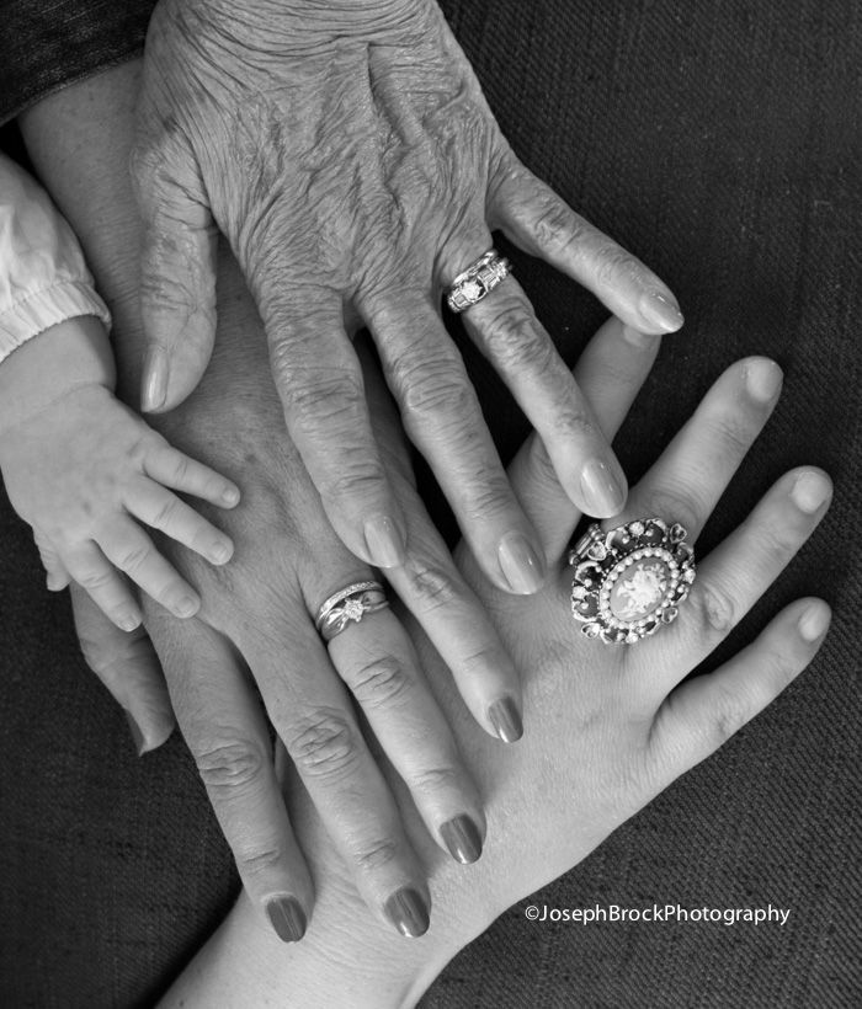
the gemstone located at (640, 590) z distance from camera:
16 in
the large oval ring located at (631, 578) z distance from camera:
16 in
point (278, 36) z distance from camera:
15 in
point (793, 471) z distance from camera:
16 in
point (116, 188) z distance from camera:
17 in
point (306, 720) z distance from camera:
16 in
